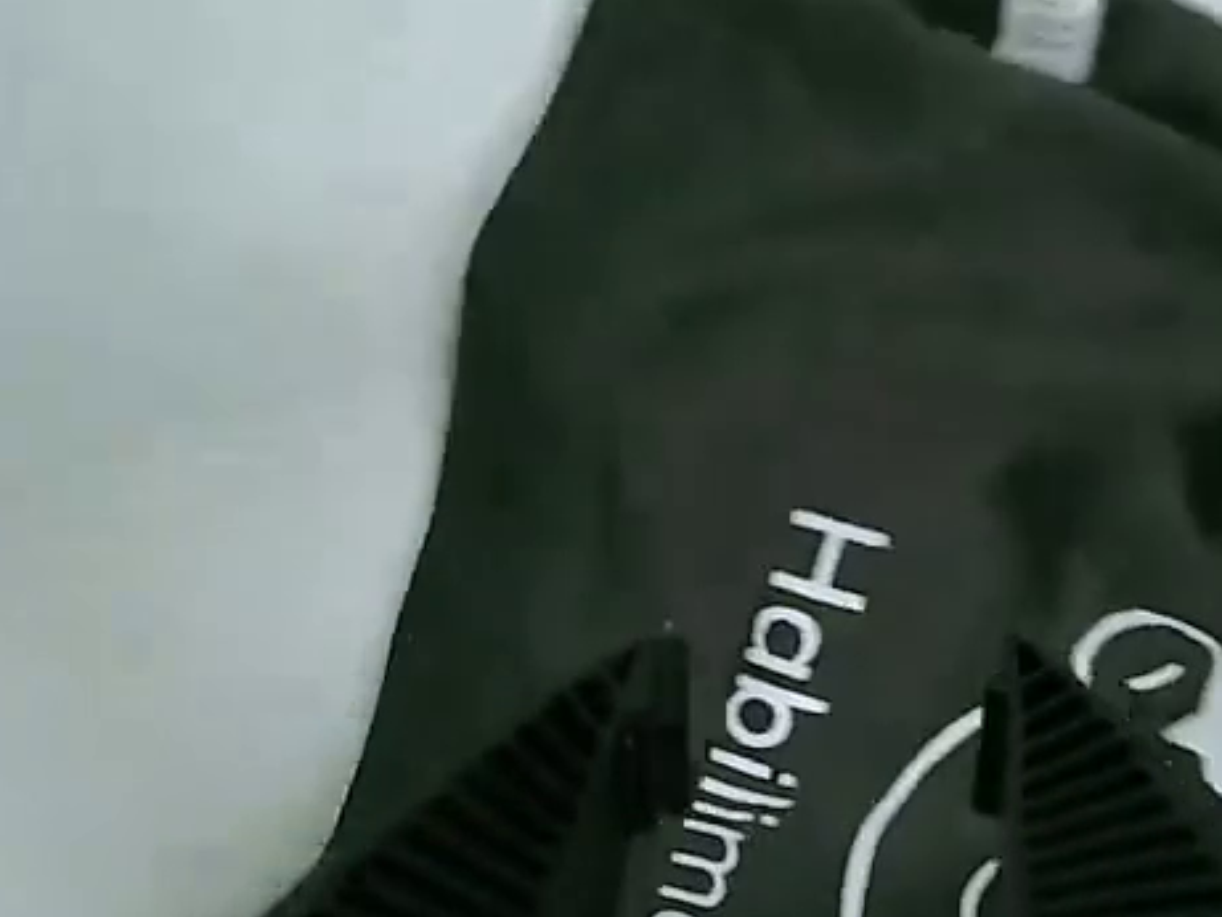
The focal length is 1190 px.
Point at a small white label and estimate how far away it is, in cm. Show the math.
Position in the image: (1053, 33)
Opposite edges: (999, 18), (1098, 37)
Span in pixels = √((1098 − 999)² + (37 − 18)²) = 101 px
Actual span ≈ 1.8 cm
Depth = focal length × actual span ÷ span in pixels = 1190 × 1.8 ÷ 101 = 21.2 cm
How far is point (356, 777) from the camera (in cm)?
26.0
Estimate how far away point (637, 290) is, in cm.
23.5
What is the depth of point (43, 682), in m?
0.270
